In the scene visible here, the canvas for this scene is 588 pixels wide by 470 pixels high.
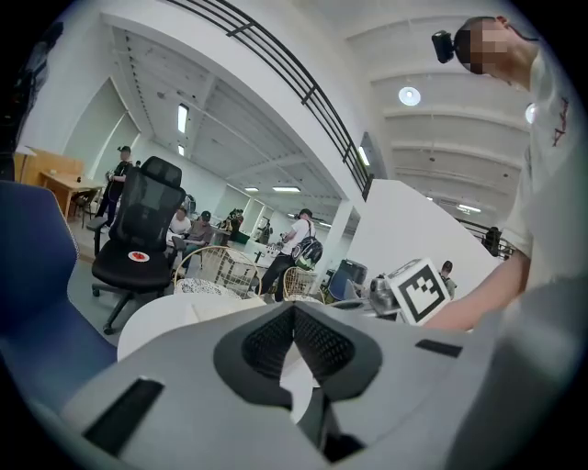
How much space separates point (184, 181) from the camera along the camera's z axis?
14.237 feet

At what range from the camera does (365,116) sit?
115.17 inches

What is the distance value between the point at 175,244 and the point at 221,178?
5.575m

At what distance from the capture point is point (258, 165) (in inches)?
141.61

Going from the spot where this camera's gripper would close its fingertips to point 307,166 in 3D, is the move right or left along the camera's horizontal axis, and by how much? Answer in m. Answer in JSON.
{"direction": "right", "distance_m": 0.308}

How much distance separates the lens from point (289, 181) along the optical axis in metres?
4.058

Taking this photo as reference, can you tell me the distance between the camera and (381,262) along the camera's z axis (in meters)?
3.105

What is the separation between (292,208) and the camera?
607.4cm

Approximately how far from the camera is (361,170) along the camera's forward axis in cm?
347.3

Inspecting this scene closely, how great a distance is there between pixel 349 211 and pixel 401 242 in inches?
62.69

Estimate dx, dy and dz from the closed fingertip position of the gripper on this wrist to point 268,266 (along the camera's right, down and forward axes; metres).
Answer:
(-0.369, 0.426, 1.882)

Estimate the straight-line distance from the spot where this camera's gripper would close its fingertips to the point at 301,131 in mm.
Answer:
2190

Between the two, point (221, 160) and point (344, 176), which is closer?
point (344, 176)

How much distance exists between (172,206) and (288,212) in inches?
213.40

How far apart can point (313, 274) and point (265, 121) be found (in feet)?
10.193

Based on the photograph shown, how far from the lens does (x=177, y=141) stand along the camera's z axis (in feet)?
10.830

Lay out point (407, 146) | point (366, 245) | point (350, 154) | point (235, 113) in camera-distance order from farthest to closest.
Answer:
point (407, 146)
point (366, 245)
point (350, 154)
point (235, 113)

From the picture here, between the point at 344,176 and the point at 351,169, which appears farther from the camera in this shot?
the point at 351,169

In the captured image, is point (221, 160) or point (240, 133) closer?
point (240, 133)

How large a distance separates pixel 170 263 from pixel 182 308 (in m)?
0.778

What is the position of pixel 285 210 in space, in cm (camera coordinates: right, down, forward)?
(-36.1, -106.7, 618.3)

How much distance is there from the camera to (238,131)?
7.876 ft

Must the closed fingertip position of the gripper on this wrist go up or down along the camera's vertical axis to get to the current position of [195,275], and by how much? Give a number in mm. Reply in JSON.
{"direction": "down", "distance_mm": 688}

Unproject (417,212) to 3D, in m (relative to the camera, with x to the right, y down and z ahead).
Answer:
(3.239, -0.568, 2.881)

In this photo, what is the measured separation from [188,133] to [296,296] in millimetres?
4742

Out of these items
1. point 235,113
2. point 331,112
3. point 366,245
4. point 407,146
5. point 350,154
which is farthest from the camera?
point 407,146

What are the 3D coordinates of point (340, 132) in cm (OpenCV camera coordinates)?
(100.1, -216.6, 247.6)
